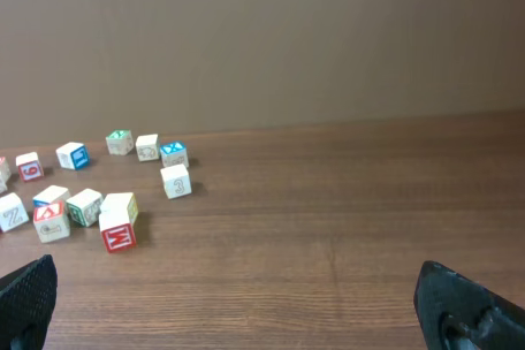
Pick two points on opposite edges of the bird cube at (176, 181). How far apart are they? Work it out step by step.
Real span ~ 3.9 cm
Edge pixels: (172, 165), (180, 196)
Span in pixels = sqrt((180 - 172)**2 + (196 - 165)**2) = 32 px
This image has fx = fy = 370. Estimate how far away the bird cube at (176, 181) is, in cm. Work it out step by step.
Depth = focal length * real span / span in pixels = 370 * 3.9 / 32 = 45.1 cm
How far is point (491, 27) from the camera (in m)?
0.55
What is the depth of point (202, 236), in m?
0.40
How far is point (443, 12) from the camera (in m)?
0.55
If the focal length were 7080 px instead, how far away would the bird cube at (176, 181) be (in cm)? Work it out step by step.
Depth = focal length * real span / span in pixels = 7080 * 3.9 / 32 = 862.9 cm
